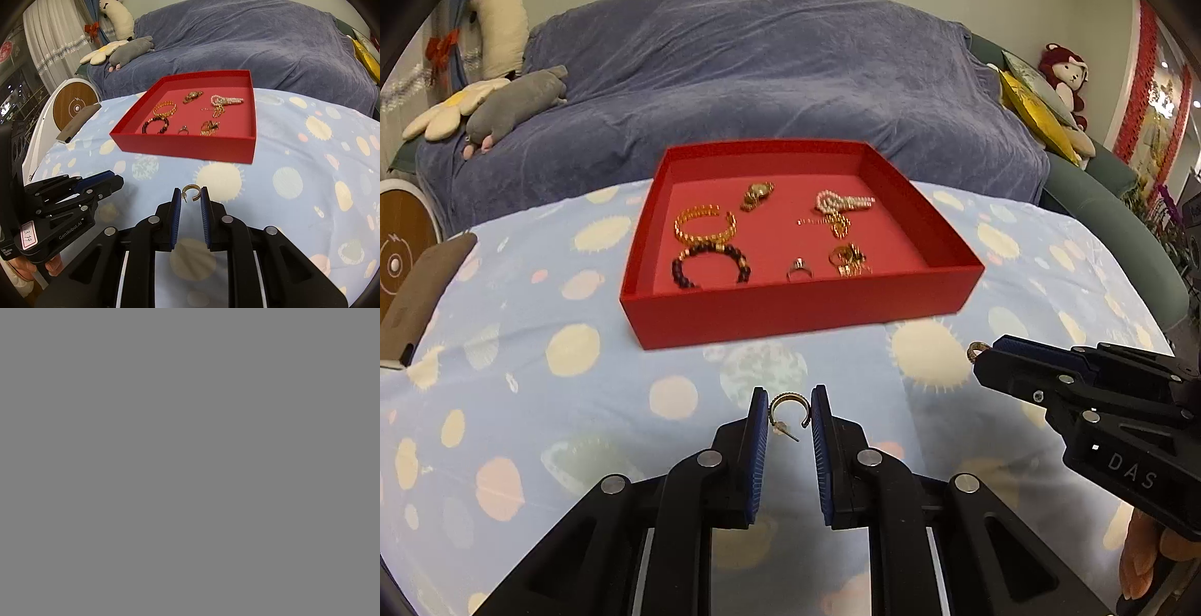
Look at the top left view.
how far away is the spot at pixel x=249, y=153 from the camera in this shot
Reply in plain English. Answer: It's about 6.8 in away.
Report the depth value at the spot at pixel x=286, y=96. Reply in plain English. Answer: It's 10.9 in away.
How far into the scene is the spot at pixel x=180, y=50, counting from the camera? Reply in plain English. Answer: 32.9 in, roughly.
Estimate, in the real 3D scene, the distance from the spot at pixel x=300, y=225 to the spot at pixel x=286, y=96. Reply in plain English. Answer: I'd say 11.5 in.
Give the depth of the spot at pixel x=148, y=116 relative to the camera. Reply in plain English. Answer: 13.0 in or so.
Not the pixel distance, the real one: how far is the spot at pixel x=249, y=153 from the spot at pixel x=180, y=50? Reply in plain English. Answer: That's roughly 39.0 in.
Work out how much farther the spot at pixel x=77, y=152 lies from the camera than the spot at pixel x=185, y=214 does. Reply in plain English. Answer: Just about 6.1 in.
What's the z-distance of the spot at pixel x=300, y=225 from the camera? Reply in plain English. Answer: Its depth is about 4.7 in.
